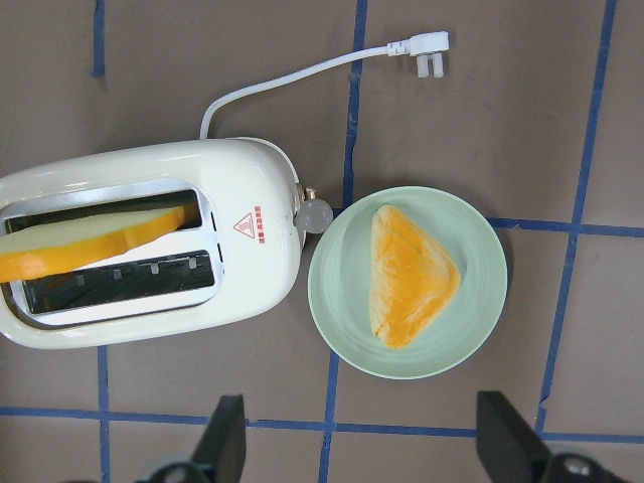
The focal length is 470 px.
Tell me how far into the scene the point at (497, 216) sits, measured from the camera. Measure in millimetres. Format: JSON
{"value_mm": 476}
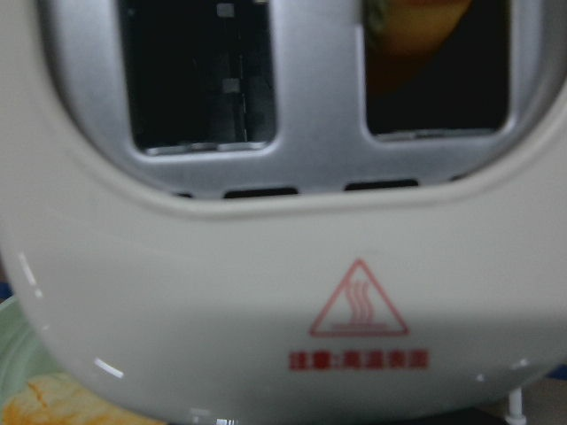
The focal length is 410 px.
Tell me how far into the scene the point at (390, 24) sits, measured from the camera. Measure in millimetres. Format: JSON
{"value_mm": 70}
